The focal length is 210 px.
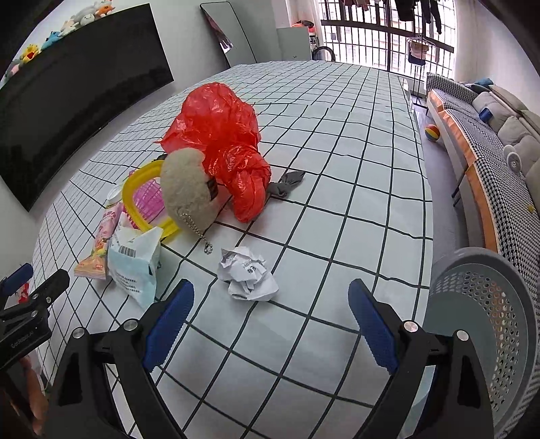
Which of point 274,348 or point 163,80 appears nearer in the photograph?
point 274,348

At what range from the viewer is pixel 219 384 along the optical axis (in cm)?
11.1

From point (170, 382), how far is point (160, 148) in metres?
0.368

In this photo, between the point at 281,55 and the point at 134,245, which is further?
the point at 281,55

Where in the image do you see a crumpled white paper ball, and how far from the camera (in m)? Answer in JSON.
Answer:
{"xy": [248, 274], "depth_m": 0.131}

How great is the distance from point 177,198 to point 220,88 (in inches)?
4.33

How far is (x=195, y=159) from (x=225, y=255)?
0.259ft

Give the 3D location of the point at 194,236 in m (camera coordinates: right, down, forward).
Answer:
(-0.074, 0.006, 0.190)

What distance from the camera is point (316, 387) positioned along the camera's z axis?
0.102 m

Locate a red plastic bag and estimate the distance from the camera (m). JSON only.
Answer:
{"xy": [219, 142], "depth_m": 0.162}

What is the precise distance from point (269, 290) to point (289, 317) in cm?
2.4

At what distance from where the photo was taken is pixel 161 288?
16.2 centimetres

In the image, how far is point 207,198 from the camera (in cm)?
15.9

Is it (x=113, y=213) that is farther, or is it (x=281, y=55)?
(x=281, y=55)

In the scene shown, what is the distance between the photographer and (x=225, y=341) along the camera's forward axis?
130 millimetres

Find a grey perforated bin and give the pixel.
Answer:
(486,324)

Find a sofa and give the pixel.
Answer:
(489, 142)

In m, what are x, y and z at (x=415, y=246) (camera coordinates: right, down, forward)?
(0.123, 0.013, 0.145)

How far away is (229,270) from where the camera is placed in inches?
5.44

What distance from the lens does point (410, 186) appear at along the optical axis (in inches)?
7.24

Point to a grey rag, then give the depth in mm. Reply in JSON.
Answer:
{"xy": [287, 184], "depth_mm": 194}

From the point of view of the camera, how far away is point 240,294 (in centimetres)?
13.5
